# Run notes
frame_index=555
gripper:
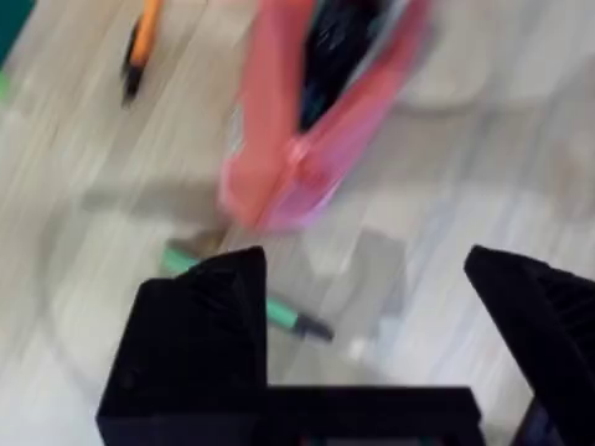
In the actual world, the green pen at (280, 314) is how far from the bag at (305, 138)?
14.2 centimetres
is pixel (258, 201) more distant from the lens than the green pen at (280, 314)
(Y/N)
N
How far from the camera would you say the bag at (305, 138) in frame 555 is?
26.7 centimetres
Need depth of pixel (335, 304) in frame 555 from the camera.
35.8 centimetres
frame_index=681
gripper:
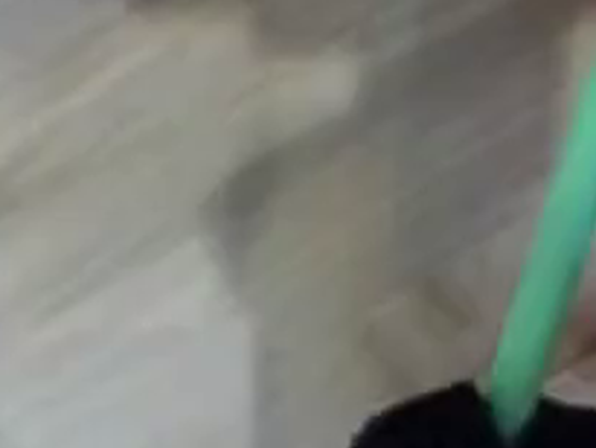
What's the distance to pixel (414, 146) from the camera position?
32.3 centimetres
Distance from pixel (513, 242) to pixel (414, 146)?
4.2 centimetres
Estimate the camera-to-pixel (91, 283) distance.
32.8 centimetres
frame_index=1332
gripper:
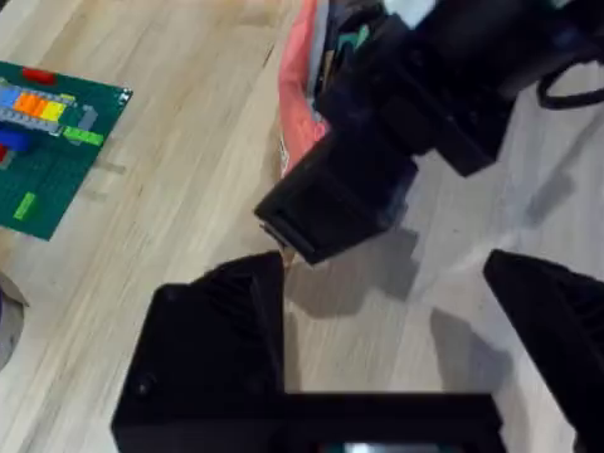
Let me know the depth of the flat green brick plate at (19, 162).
40.4 centimetres
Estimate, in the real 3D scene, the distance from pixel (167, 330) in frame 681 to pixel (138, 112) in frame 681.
6.7 centimetres
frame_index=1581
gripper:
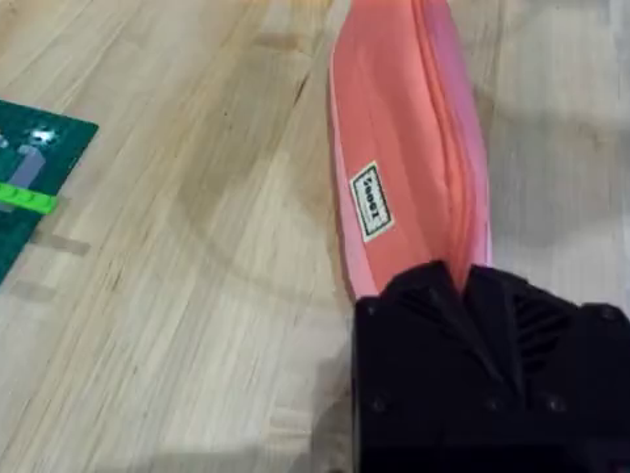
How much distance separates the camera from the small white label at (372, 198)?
22.8 centimetres
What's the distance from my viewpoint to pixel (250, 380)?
24.2 centimetres
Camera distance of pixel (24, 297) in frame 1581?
25.7 centimetres
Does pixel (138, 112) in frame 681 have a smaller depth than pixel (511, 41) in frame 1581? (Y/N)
Y
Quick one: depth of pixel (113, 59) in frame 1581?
34.0 centimetres
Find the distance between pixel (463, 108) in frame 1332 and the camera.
17.7 centimetres
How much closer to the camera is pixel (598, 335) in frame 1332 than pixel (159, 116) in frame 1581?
19.5 centimetres
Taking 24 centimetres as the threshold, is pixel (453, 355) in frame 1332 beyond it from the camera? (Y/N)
Y
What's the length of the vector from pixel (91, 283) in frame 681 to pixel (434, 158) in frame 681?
11.2 centimetres
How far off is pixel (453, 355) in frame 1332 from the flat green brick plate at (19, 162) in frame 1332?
39.7 centimetres
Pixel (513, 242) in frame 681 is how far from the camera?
32.6 centimetres
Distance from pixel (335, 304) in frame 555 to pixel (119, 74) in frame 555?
24.0 centimetres
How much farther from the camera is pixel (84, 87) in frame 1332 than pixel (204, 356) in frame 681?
10.6 centimetres
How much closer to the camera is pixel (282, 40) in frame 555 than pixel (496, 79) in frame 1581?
8.0 centimetres
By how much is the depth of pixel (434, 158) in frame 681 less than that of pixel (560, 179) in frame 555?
7.6 centimetres
